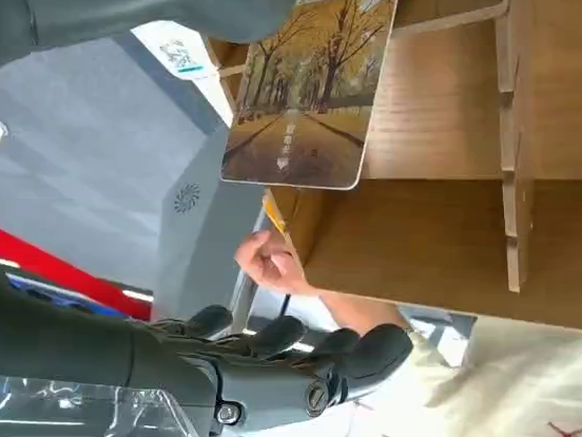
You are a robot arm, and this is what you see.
the point at x=522, y=59 depth (from camera): 146 millimeters.
depth at the point at x=550, y=143: 186 millimeters.
direct distance the point at x=560, y=200–the point at x=194, y=298: 1031 millimeters.
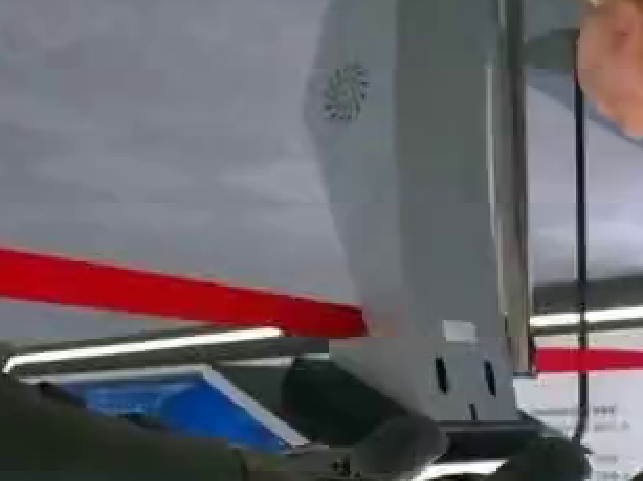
the point at x=424, y=57 depth (from camera): 1310 millimeters.
depth at the point at x=380, y=28: 1293 millimeters.
direct distance the point at x=380, y=28–the point at x=499, y=387: 530 millimeters.
